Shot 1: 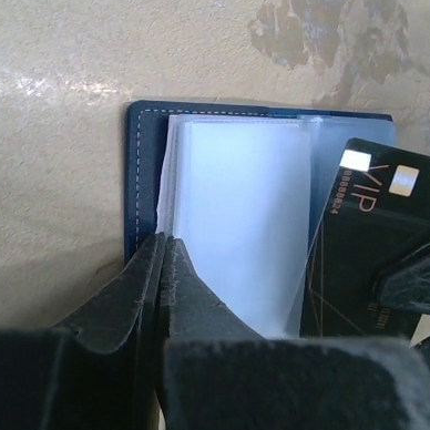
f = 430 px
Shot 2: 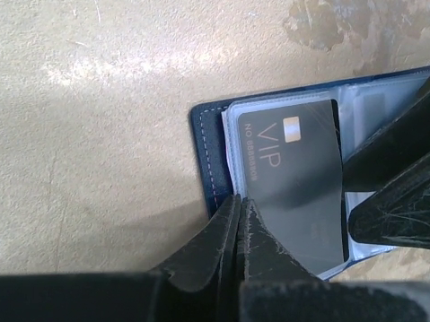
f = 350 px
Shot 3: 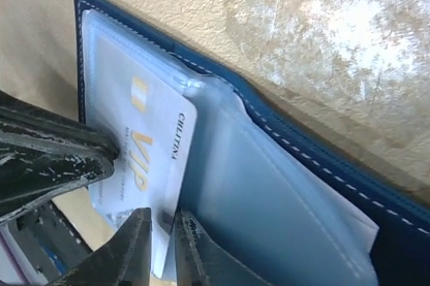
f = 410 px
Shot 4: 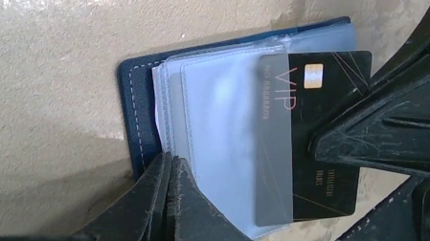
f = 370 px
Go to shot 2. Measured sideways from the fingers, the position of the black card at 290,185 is 2.2cm right.
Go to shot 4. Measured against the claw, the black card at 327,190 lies right.
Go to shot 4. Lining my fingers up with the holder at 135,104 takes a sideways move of 1.3cm left.
